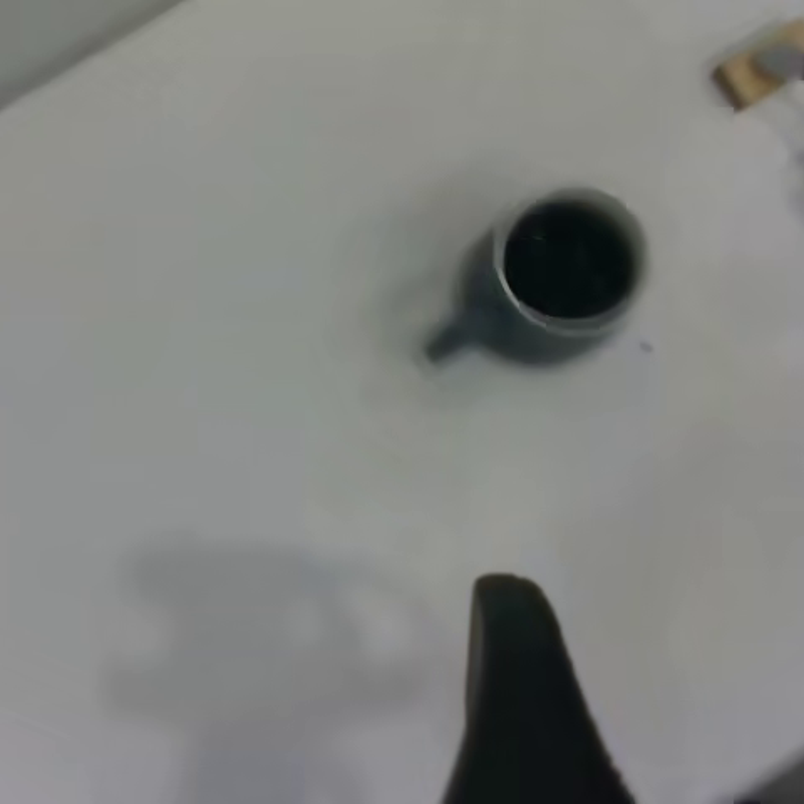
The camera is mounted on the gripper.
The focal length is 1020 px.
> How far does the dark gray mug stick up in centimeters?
About 8.7 cm.
